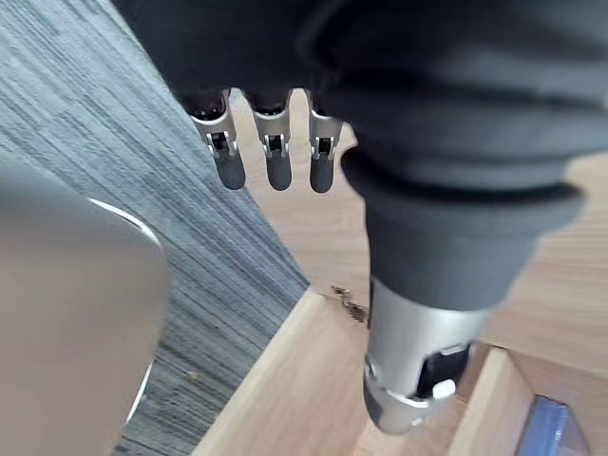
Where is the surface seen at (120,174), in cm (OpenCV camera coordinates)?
(-34.7, -11.0, 51.9)

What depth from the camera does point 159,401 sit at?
0.551m

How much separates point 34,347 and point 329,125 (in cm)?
15.8

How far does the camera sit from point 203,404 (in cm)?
60.0

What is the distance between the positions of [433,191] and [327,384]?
738 mm

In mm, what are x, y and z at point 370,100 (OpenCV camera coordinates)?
(10, -24, 51)

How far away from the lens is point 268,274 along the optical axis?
68.2cm

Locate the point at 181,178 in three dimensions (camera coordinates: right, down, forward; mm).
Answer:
(-262, -115, 576)

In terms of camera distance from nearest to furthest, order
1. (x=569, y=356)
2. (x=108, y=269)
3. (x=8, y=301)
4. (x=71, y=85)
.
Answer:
1. (x=8, y=301)
2. (x=108, y=269)
3. (x=569, y=356)
4. (x=71, y=85)

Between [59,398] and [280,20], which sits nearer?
[280,20]

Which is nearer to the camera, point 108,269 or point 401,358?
point 401,358

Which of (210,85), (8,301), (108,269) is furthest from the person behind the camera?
(108,269)

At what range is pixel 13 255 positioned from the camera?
0.391 ft

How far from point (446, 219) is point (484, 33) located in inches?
1.03

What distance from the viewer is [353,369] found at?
0.732 metres

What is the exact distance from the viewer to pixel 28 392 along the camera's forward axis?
120 mm

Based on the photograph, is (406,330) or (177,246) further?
(177,246)

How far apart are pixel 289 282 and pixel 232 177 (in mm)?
564

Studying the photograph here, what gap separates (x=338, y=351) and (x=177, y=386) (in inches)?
14.12

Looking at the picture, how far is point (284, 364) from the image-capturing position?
627 mm

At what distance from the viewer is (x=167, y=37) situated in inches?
2.37

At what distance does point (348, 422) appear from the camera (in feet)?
2.366

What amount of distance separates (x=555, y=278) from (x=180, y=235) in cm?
57.4
